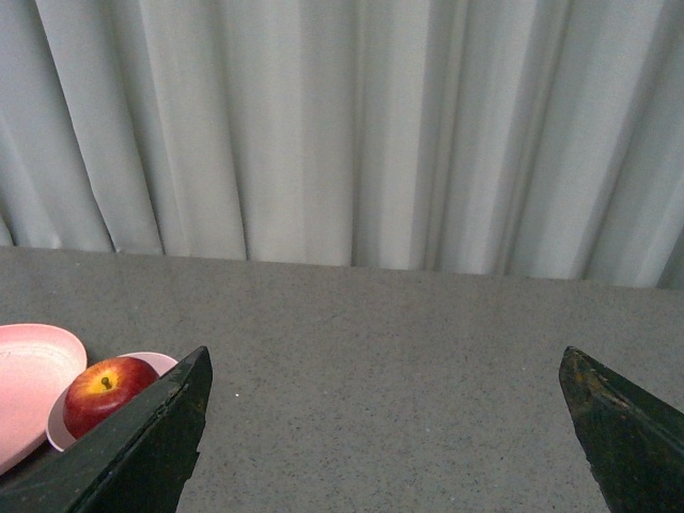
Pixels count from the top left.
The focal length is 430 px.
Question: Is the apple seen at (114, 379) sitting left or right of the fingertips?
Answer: Left.

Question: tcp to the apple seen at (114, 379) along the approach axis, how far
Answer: 0.186 m.

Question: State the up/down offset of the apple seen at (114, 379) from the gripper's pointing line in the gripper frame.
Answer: 0.199 m down.

